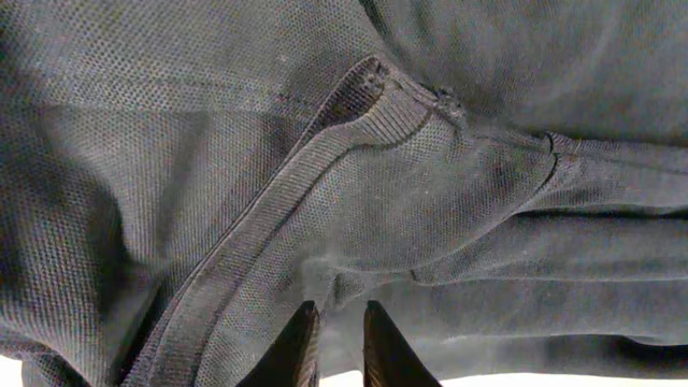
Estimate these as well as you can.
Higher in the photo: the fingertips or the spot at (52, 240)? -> the spot at (52, 240)
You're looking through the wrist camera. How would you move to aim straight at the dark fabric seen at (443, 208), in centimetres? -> 3.5 centimeters to the right / 1.4 centimeters up
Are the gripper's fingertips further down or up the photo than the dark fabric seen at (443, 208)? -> down
